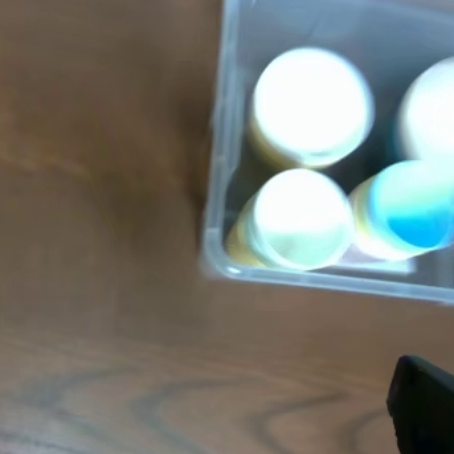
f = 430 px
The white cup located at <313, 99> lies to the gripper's right.
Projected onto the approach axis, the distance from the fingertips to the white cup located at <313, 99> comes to 40.9 cm.
